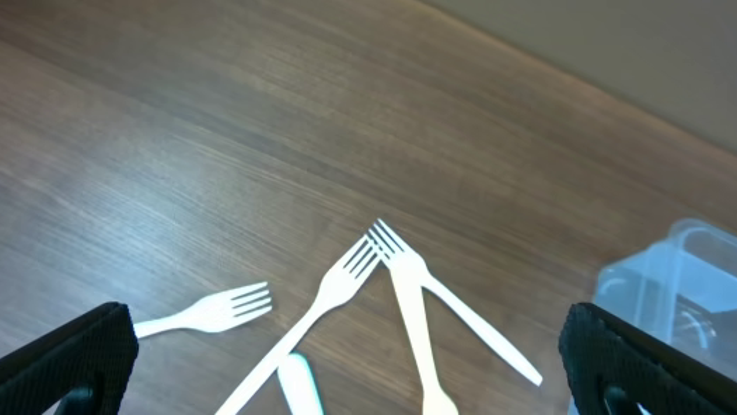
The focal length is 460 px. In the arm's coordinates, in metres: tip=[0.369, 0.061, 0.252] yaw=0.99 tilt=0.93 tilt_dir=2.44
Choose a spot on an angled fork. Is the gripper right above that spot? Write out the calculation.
Angled fork: at (231, 307)
Spot straight below the gripper: (289, 372)
Offset right in the image ≈ -0.047 m
Offset up in the image ≈ 0.044 m
Image right, in the arm's axes = (cos(yaw), sin(yaw)) = (cos(0.99), sin(0.99)) = (0.549, 0.836)
Image up, in the arm's axes = (-sin(yaw), cos(yaw)) = (-0.836, 0.549)
Move = offset right × image right + offset up × image up = -0.047 × (0.549, 0.836) + 0.044 × (-0.836, 0.549) = (-0.063, -0.015) m
Goal = tip + move = (0.369, 0.061) + (-0.063, -0.015) = (0.306, 0.046) m
Length of the move = √((-0.063)² + (-0.015)²) = 0.065 m
Lined up (within 0.02 m)? 0.065 ≥ 0.02, so no
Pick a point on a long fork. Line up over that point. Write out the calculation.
Long fork: at (349, 272)
Spot straight below the gripper: (289, 372)
Offset right in the image ≈ 0.043 m
Offset up in the image ≈ 0.075 m
Image right, in the arm's axes = (cos(yaw), sin(yaw)) = (cos(0.99), sin(0.99)) = (0.549, 0.836)
Image up, in the arm's axes = (-sin(yaw), cos(yaw)) = (-0.836, 0.549)
Move = offset right × image right + offset up × image up = 0.043 × (0.549, 0.836) + 0.075 × (-0.836, 0.549) = (-0.039, 0.077) m
Goal = tip + move = (0.369, 0.061) + (-0.039, 0.077) = (0.330, 0.138) m
Length of the move = √((-0.039)² + 0.077²) = 0.086 m
Already lined up (within 0.02 m)? 0.086 ≥ 0.02, so no
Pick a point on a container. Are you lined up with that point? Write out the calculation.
Container: at (702, 289)
Spot straight below the gripper: (289, 372)
Offset right in the image ≈ 0.341 m
Offset up in the image ≈ 0.067 m
Image right, in the arm's axes = (cos(yaw), sin(yaw)) = (cos(0.99), sin(0.99)) = (0.549, 0.836)
Image up, in the arm's axes = (-sin(yaw), cos(yaw)) = (-0.836, 0.549)
Move = offset right × image right + offset up × image up = 0.341 × (0.549, 0.836) + 0.067 × (-0.836, 0.549) = (0.131, 0.322) m
Goal = tip + move = (0.369, 0.061) + (0.131, 0.322) = (0.500, 0.383) m
Length of the move = √(0.131² + 0.322²) = 0.348 m
Lined up (within 0.02 m)? 0.348 ≥ 0.02, so no
